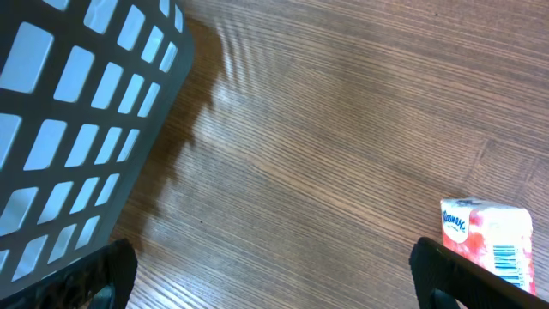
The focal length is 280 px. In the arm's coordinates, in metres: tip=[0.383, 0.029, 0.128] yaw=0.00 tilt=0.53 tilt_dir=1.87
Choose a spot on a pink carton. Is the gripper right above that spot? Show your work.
Pink carton: pixel (486, 227)
Spot straight below the gripper: (302, 204)
Gap right in the picture ≈ 0.112 m
Gap up in the picture ≈ -0.004 m
Picture right, in the arm's axes = (cos(yaw), sin(yaw)) = (cos(0.00), sin(0.00)) = (1.000, 0.000)
Picture up, in the arm's axes = (-sin(yaw), cos(yaw)) = (0.000, 1.000)
Move = gap right · picture right + gap up · picture up = 0.112 · (1.000, 0.000) + (-0.004) · (0.000, 1.000) = (0.112, -0.004) m
Target = tip + move = (0.383, 0.029) + (0.112, -0.004) = (0.495, 0.025) m
Length of the move = √(0.112² + (-0.004)²) = 0.112 m
Lined up (within 0.02 m)? 0.112 ≥ 0.02, so no
